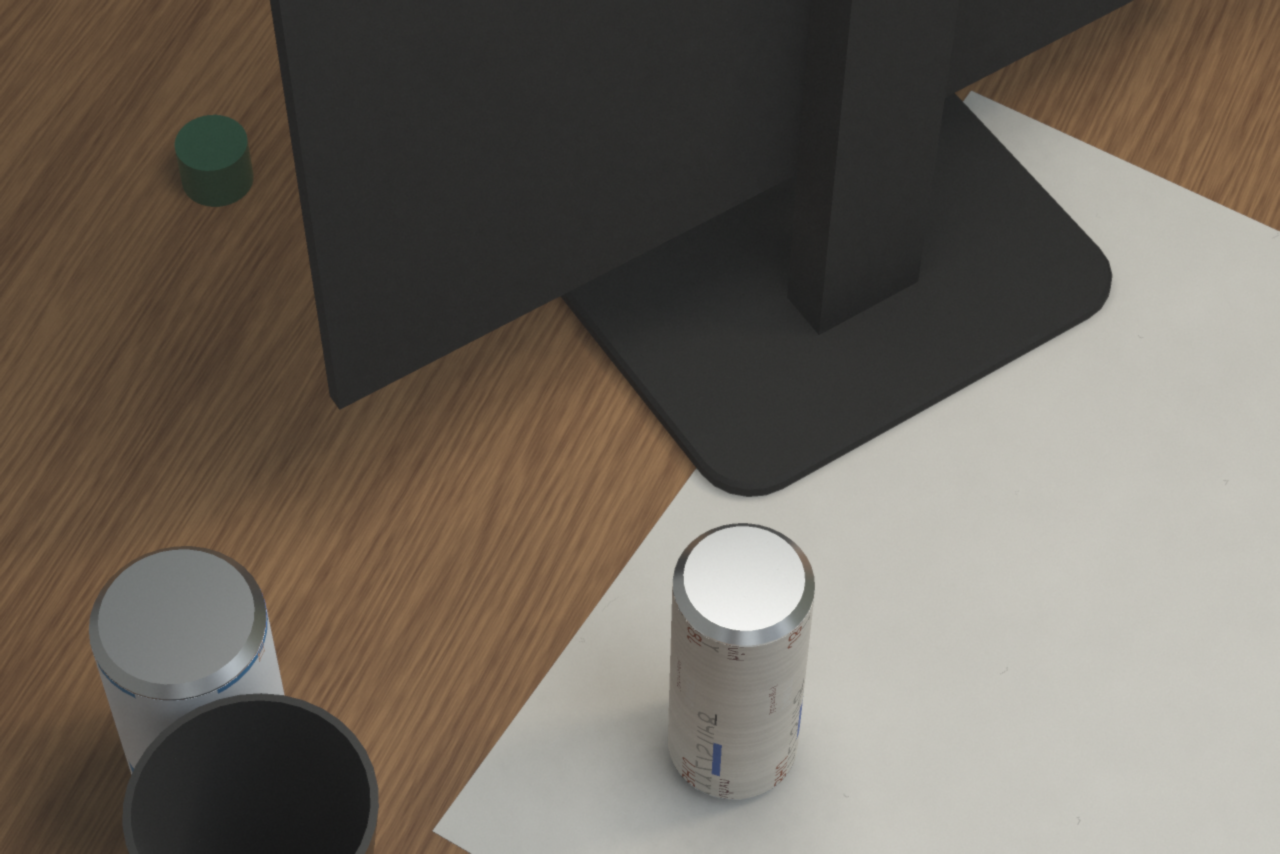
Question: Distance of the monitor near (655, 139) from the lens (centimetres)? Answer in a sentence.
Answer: The estimated depth of the monitor near (655, 139) from the camera is 111.8 centimetres.

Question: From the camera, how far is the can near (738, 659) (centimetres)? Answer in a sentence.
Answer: The distance from the camera to the can near (738, 659) is 103.9 centimetres.

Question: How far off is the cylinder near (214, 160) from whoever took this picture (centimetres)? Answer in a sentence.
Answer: The depth at the cylinder near (214, 160) is 129.1 centimetres.

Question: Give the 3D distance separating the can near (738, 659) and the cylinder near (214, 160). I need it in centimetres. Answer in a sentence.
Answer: The distance from the can near (738, 659) to the cylinder near (214, 160) is 40.1 centimetres.

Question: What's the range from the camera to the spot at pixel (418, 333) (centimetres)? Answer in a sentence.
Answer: Measured from the camera, the spot at pixel (418, 333) is 112.2 centimetres away.

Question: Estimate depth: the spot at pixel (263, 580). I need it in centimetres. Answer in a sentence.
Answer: The camera is separated from the spot at pixel (263, 580) by 119.6 centimetres.

